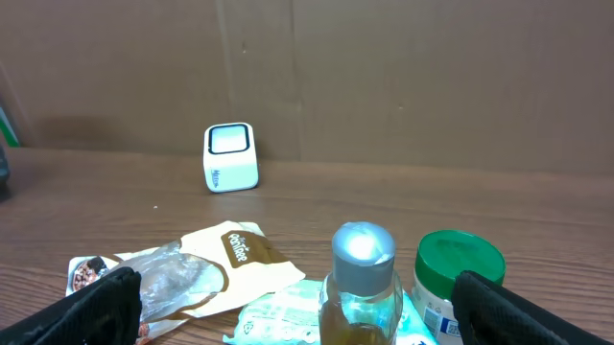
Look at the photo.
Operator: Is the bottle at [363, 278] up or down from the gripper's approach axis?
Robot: Shift down.
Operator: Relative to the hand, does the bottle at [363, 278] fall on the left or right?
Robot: Right!
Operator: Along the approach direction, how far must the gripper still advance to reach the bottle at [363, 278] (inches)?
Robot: 1.5in ahead.
